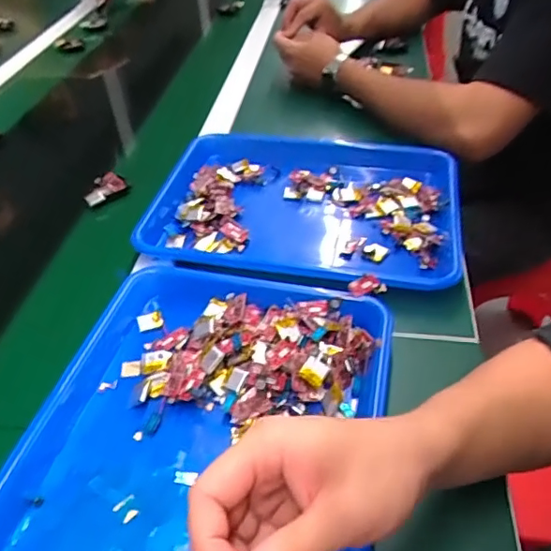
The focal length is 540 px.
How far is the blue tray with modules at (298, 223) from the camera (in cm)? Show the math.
Endpoints: (132, 229), (462, 267)
Real size ≈ 38.8 cm
Size in pixels = √((462 − 132)² + (267 − 229)²) = 332 px
Depth = focal length × real size ÷ size in pixels = 540 × 38.8 ÷ 332 = 63.1 cm
